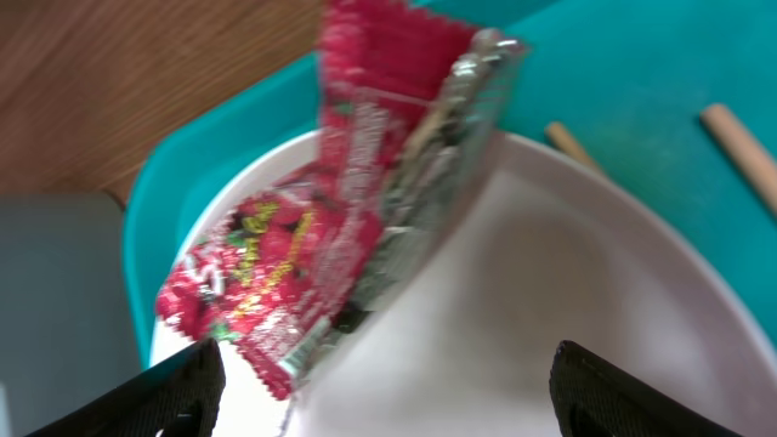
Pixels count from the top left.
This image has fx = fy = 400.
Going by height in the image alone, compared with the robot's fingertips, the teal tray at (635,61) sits higher.
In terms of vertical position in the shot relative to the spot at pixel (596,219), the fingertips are further down.
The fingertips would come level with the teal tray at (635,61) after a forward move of 4 centimetres.
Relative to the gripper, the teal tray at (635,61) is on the right.
